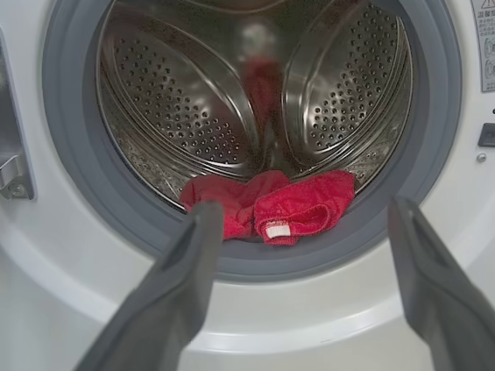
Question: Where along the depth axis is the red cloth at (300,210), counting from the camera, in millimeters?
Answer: Its depth is about 461 millimeters.

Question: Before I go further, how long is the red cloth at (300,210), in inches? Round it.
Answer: I'd say 5 inches.

